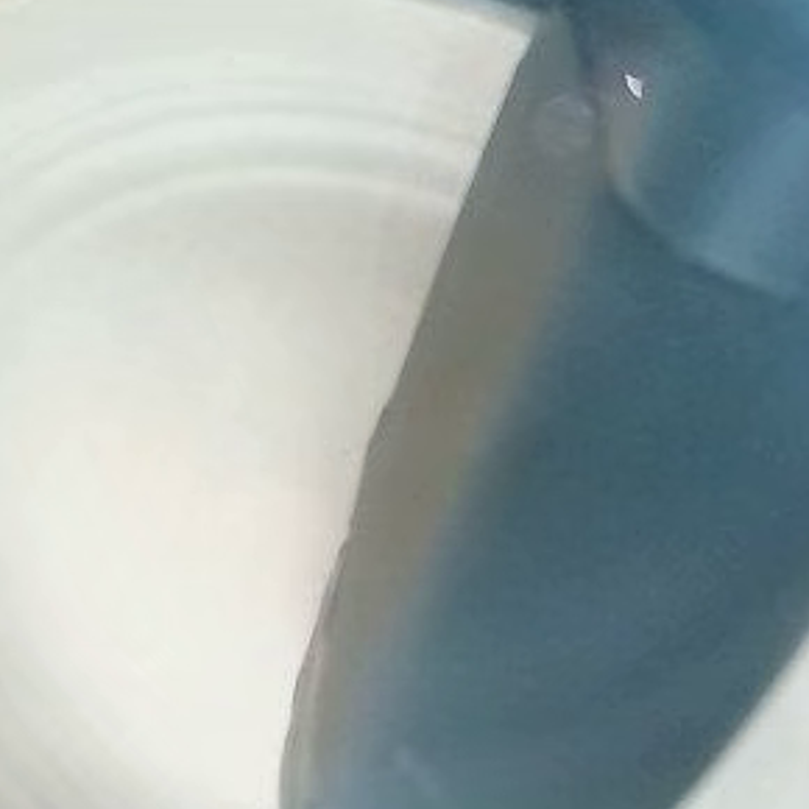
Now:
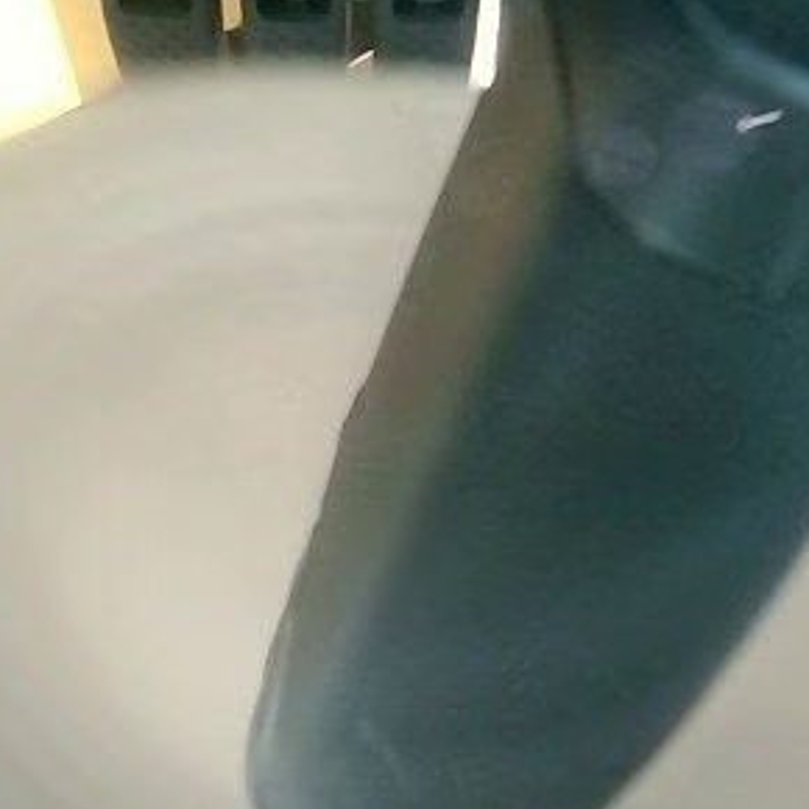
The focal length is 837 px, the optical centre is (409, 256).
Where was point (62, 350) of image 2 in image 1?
out of view
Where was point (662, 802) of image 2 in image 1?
out of view
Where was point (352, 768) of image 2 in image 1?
moved
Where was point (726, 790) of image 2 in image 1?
out of view
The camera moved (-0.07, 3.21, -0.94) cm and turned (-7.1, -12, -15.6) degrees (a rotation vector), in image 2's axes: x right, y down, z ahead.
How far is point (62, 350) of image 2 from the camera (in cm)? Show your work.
In image 1: out of view, so can't triangulate
Depth ≈ 14.8 cm
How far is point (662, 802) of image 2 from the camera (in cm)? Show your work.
In image 1: out of view, so can't triangulate
Depth ≈ 14.4 cm
